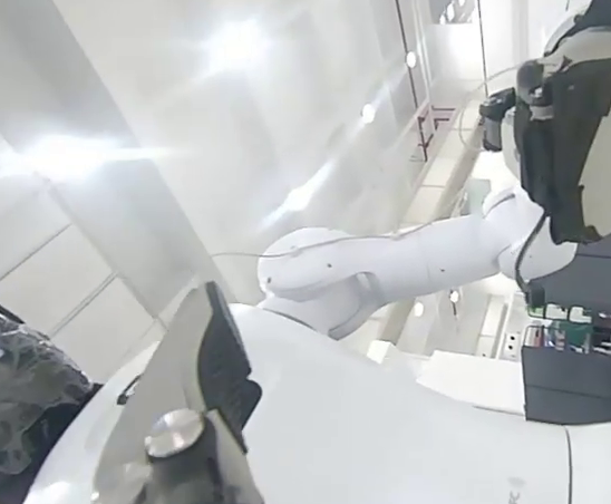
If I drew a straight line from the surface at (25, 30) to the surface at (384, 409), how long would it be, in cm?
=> About 436.9 cm apart.
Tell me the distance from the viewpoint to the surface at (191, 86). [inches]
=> About 189.9 in.
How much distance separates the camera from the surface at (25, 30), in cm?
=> Estimated at 407.3 cm.
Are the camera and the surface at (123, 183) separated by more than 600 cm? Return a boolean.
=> false
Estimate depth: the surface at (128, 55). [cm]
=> 447.6 cm from the camera.
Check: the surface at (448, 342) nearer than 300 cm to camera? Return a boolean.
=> false
